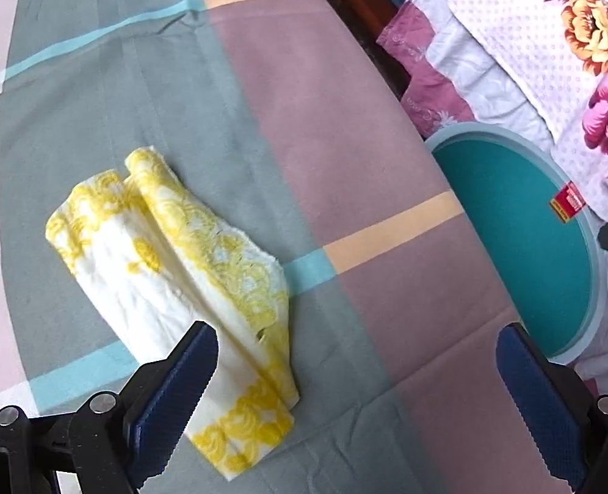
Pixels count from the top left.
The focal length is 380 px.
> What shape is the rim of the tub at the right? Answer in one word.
Round
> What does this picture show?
A gripper is held over a folded white and yellow cloth on a checked fabric surface, with a teal tub and floral fabric off to the side.
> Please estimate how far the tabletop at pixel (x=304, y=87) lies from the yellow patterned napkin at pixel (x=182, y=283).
13.8 centimeters.
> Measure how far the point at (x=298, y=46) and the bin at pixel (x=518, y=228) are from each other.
33.0 centimeters.
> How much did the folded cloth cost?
The photo doesn't show what it cost, so I can't tell.
